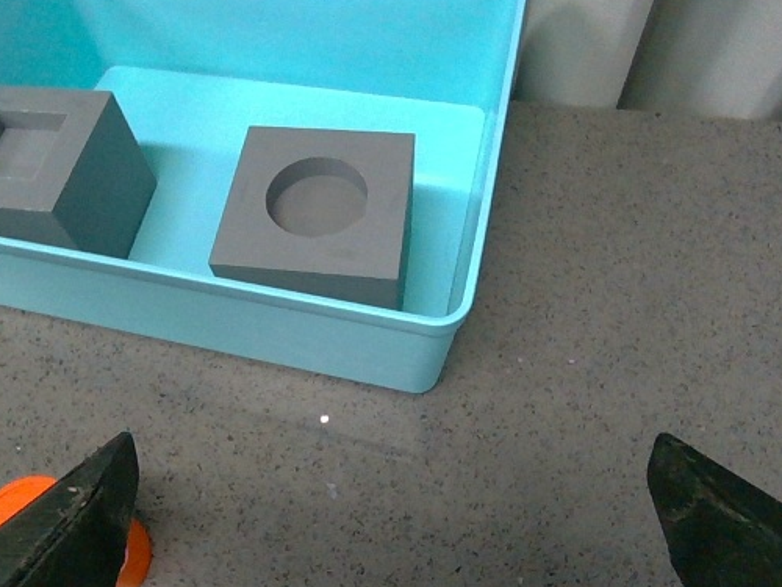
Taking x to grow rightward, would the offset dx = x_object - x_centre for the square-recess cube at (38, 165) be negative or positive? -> negative
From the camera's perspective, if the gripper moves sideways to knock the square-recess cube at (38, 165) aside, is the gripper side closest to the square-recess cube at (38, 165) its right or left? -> left
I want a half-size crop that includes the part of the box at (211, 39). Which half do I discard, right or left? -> right
